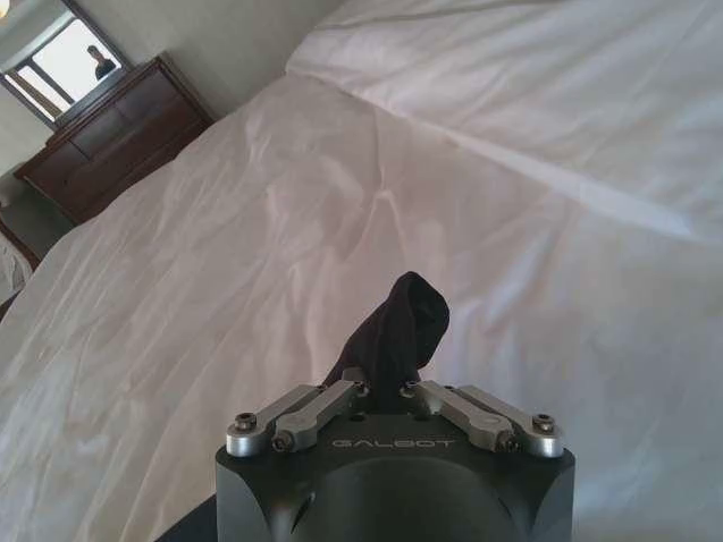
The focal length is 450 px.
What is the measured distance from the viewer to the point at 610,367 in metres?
0.269

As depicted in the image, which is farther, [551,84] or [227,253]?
[227,253]

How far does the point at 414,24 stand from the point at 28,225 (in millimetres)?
2940

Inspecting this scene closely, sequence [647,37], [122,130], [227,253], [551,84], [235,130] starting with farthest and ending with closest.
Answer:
1. [122,130]
2. [235,130]
3. [227,253]
4. [551,84]
5. [647,37]

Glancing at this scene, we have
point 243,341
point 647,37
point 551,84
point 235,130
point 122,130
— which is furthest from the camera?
point 122,130

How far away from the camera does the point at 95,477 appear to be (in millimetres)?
489

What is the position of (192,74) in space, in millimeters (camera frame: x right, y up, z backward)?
(-1184, 1381, -3094)

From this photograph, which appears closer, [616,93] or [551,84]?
[616,93]

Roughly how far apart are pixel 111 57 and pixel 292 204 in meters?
2.965

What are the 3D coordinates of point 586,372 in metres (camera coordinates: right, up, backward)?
(0.140, -0.064, -0.277)

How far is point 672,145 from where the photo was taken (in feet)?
0.943

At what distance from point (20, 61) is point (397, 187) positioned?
131.86 inches

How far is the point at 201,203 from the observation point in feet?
3.083

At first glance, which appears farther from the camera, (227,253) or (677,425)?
(227,253)

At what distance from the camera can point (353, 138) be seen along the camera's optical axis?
754mm

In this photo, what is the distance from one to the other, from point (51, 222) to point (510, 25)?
10.823 ft

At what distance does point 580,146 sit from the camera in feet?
1.163

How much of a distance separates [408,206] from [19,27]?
11.080 ft

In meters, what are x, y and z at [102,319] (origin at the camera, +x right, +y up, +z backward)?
(-0.460, -0.086, -0.780)

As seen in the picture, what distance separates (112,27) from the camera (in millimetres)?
2838

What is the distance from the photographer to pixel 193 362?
54.9 centimetres

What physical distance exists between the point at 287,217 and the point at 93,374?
0.373 metres

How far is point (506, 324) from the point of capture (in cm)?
33.4
